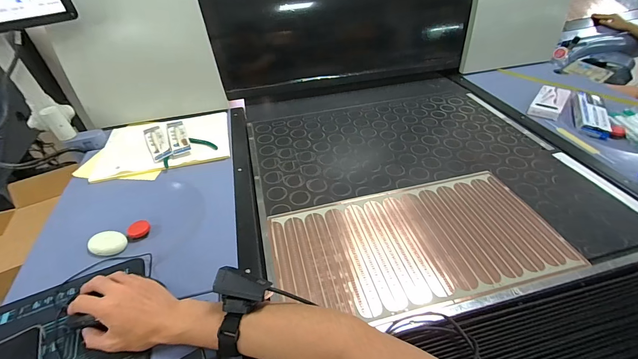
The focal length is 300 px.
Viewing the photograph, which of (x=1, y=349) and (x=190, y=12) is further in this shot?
(x=190, y=12)

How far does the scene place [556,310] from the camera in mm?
429

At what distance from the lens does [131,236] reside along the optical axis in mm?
591

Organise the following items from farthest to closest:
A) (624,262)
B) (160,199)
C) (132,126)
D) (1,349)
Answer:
(132,126)
(160,199)
(624,262)
(1,349)

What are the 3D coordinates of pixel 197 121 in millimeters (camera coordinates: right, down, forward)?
(-361, -174, 896)

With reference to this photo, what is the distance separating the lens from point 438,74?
3.544ft

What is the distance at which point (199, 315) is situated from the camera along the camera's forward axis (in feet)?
1.284

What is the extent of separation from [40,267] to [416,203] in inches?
27.20

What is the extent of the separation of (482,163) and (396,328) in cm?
45.2

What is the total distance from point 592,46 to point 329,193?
69.98 inches

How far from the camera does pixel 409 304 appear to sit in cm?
43.6

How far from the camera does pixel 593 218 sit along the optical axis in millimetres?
550

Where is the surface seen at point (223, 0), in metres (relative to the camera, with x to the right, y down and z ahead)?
(-0.408, -0.764, 1.284)

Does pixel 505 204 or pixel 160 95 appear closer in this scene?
pixel 505 204

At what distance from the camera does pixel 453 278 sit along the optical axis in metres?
0.467

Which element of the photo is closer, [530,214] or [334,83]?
[530,214]

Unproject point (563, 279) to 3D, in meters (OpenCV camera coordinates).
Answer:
(0.372, 0.152, 0.457)

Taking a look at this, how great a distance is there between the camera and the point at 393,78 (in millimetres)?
1025

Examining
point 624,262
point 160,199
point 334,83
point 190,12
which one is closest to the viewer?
point 624,262

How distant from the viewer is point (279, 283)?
1.554ft

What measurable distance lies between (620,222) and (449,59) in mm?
737

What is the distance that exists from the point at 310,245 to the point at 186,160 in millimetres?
398

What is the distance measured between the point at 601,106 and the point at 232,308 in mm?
1101
